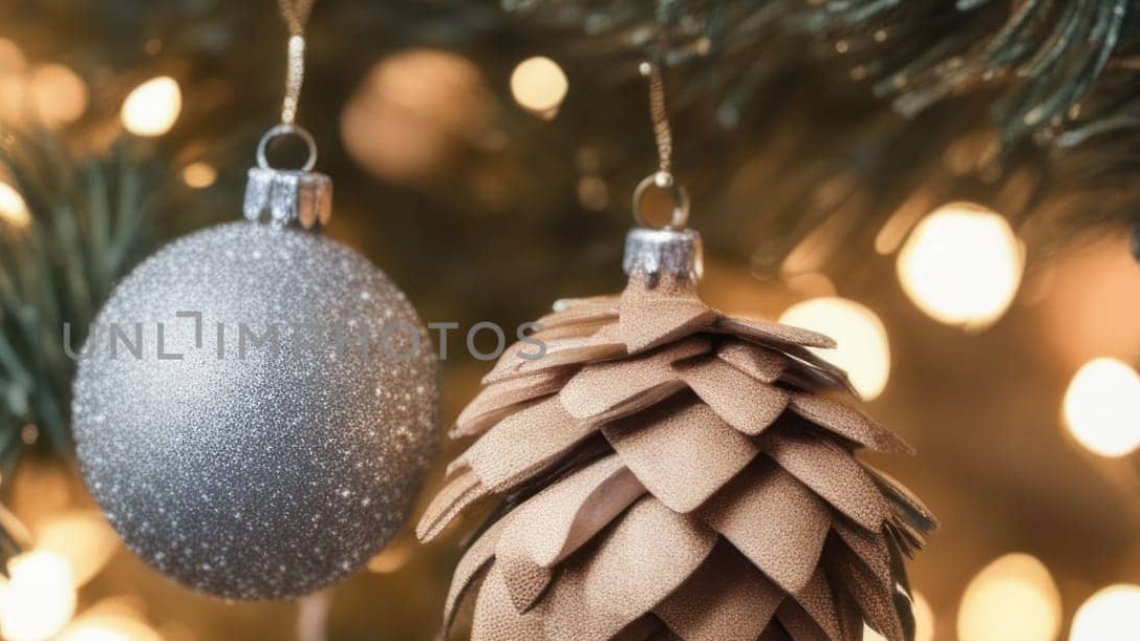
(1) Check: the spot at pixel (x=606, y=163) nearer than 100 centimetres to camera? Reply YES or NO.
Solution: YES
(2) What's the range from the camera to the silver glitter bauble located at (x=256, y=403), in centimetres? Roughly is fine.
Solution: 38
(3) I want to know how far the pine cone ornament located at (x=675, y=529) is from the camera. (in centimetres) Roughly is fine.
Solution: 35
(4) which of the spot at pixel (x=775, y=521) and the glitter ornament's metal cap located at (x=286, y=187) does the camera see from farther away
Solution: glitter ornament's metal cap located at (x=286, y=187)
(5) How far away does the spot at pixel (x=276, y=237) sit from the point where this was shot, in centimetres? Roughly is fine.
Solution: 39
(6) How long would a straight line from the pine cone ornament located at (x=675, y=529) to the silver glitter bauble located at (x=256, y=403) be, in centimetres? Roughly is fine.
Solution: 7
